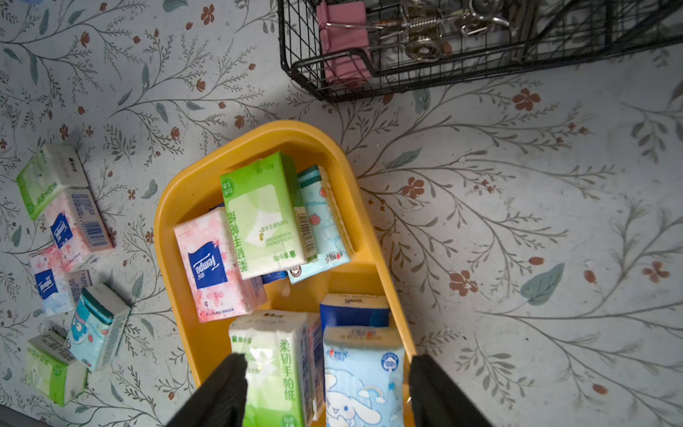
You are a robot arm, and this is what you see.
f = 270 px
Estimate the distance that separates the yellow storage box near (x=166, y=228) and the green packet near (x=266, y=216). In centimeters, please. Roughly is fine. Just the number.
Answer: 9
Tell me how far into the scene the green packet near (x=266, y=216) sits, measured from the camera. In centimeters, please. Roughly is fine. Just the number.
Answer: 18
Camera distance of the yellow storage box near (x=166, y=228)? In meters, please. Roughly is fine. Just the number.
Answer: 0.21
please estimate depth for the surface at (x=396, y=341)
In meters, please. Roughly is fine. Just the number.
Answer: 0.18
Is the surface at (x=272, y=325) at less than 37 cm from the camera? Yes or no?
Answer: yes
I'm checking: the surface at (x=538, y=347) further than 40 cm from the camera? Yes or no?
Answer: no
